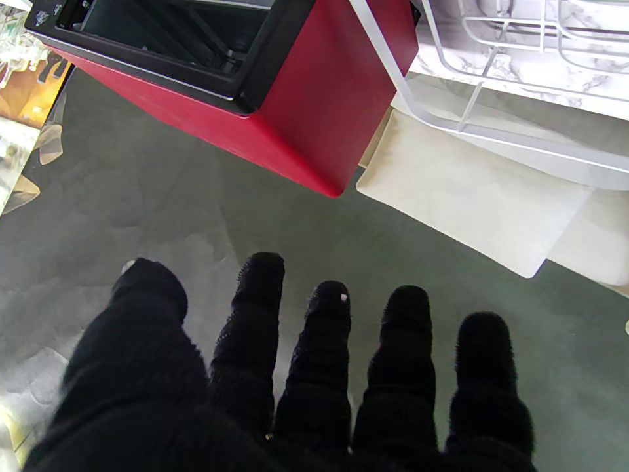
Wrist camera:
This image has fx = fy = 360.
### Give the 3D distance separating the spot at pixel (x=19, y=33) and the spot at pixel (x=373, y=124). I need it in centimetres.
213.3 cm

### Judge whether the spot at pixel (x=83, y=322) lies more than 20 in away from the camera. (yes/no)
yes

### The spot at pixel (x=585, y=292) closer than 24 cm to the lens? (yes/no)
no

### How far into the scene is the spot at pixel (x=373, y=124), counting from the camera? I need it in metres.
0.371 m

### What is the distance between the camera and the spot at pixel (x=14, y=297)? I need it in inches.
33.0 in

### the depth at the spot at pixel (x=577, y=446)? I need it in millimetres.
461 mm

